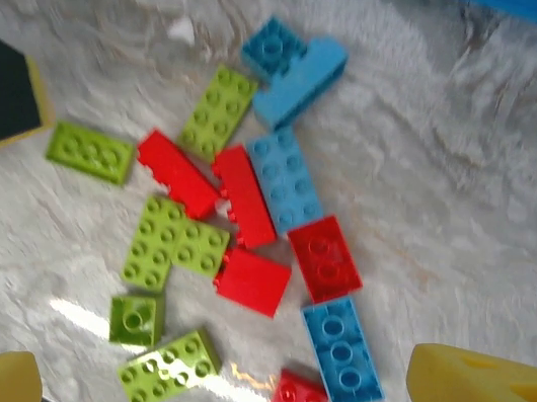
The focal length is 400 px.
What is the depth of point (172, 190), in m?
0.255
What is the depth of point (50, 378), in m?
0.293
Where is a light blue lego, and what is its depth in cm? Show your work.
Position in the image: (350, 376)
Edges: (319, 361), (366, 346)
Size in pixels = √((366 − 319)² + (361 − 346)²) = 49 px
True size ≈ 3.0 cm
Depth = focal length × true size / size in pixels = 400 × 3.0 / 49 = 24.5 cm
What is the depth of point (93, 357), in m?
0.288
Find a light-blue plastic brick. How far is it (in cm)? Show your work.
Position in the image: (313, 72)
Edges: (260, 121), (339, 44)
Size in pixels = √((339 − 260)² + (121 − 44)²) = 110 px
True size ≈ 6.6 cm
Depth = focal length × true size / size in pixels = 400 × 6.6 / 110 = 24.0 cm
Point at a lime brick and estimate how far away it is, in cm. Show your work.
Position in the image: (153, 378)
Edges: (124, 391), (214, 349)
Size in pixels = √((214 − 124)² + (391 − 349)²) = 99 px
True size ≈ 6.6 cm
Depth = focal length × true size / size in pixels = 400 × 6.6 / 99 = 26.7 cm
